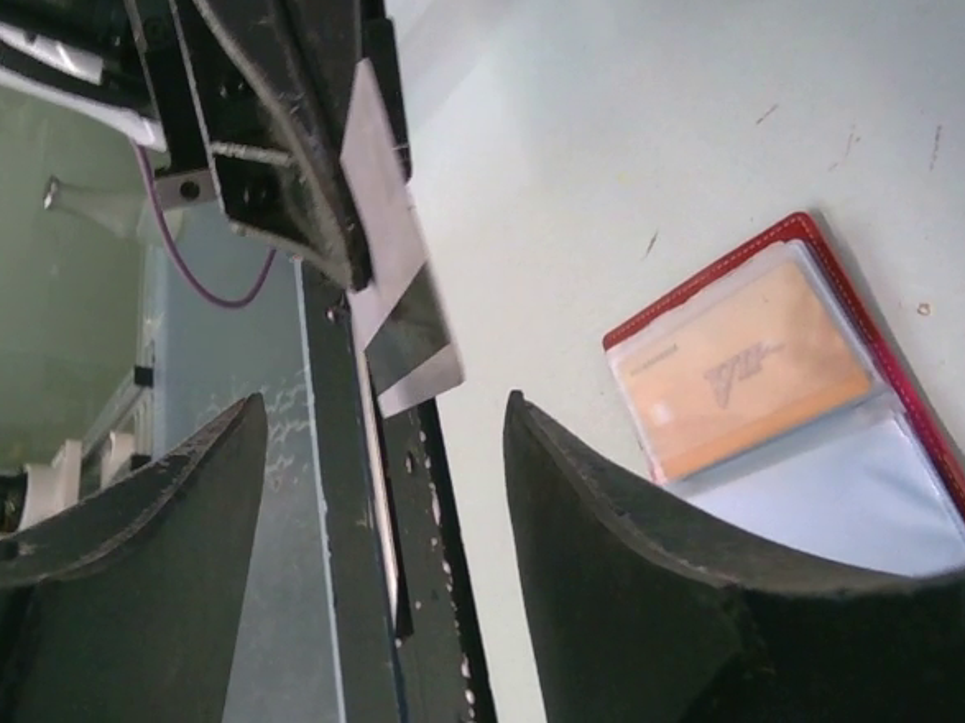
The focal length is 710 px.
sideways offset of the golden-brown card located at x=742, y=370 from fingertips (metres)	0.137 right
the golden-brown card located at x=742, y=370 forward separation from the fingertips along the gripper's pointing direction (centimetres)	7.7
